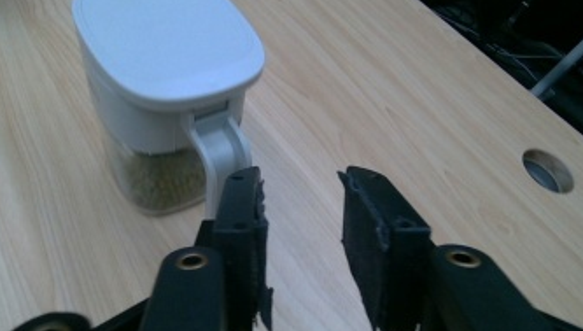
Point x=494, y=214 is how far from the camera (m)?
0.309m.
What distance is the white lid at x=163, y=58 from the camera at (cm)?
16.1cm.
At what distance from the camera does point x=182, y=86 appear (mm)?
156mm.
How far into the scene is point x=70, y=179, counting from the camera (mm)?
237mm.
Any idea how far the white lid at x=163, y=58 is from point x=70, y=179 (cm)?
12.8cm.
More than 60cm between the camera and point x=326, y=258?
Nope.
